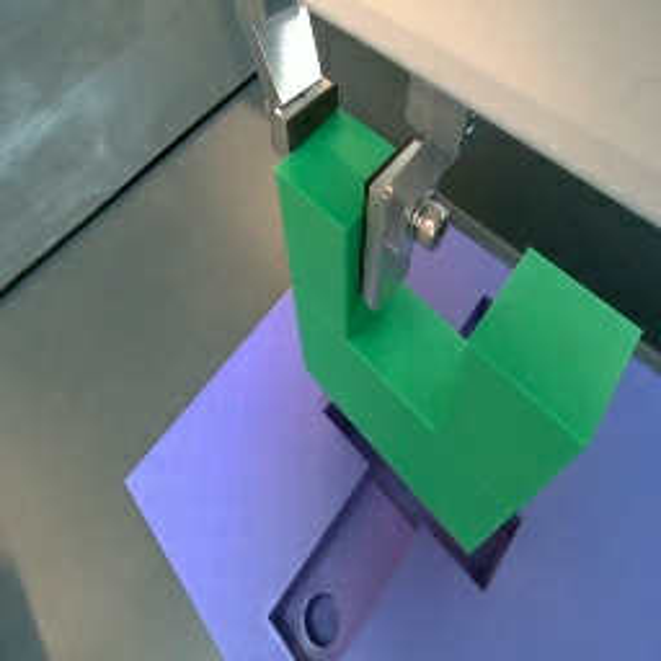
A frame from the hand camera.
how far away is the spot at pixel (220, 280) from the camera in this shot
Answer in centimeters. Roughly is fine.
Answer: 35 cm
Which object lies further away from the lens, the spot at pixel (254, 169) or the spot at pixel (73, 553)?
Answer: The spot at pixel (254, 169)
What's the front-to-back distance from the spot at pixel (272, 458) to the spot at pixel (225, 63), relative to the camera (centimeters)? Roughly is fine.
Answer: 22 cm
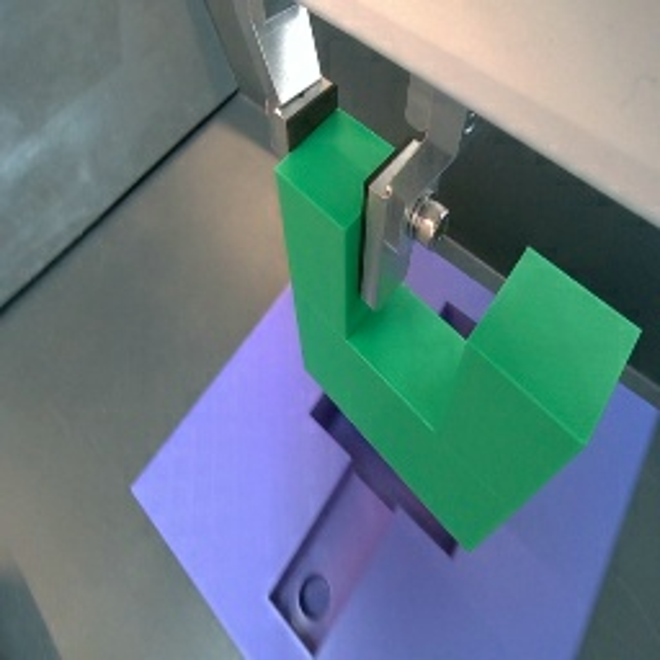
how far away is the spot at pixel (630, 369) from the camera in this shot
Answer in centimeters. Roughly is fine.
Answer: 30 cm
Which object lies further away from the lens, the spot at pixel (132, 217) or the spot at pixel (586, 413)?
Answer: The spot at pixel (132, 217)
What's the front-to-back distance from the spot at pixel (607, 436) to the spot at pixel (42, 91), relative to the camera (centimeters)? Roughly is fine.
Answer: 16 cm
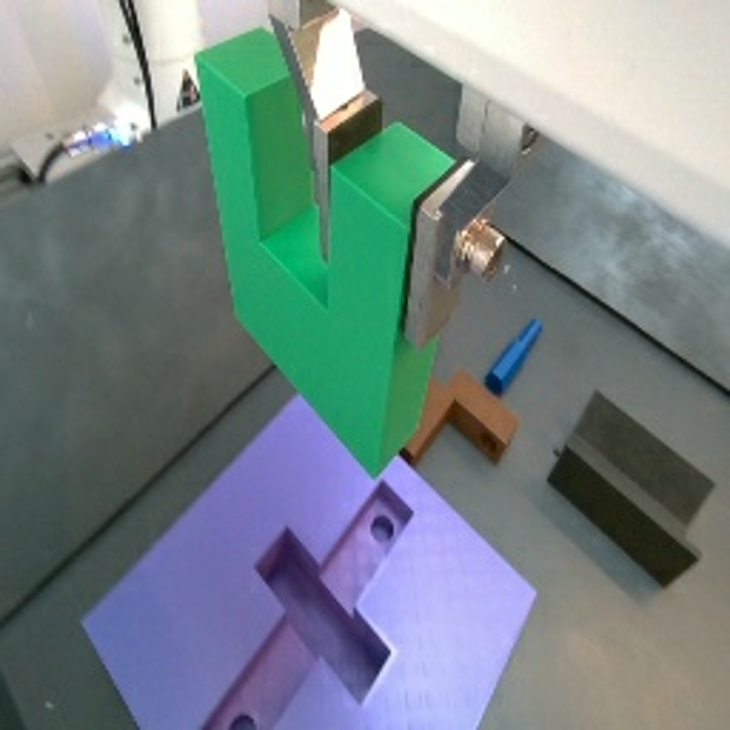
how far away is the spot at pixel (617, 463) from the camera in this shot
Answer in centimeters. Roughly is fine.
Answer: 45 cm
Which object lies further away from the lens, the spot at pixel (620, 104) or the spot at pixel (64, 671)?
Answer: The spot at pixel (64, 671)
What's the front-to-back distance from the spot at pixel (95, 357) to the spot at pixel (705, 295), relative to the camera (centimeters)? Roughly is fine.
Answer: 15 cm
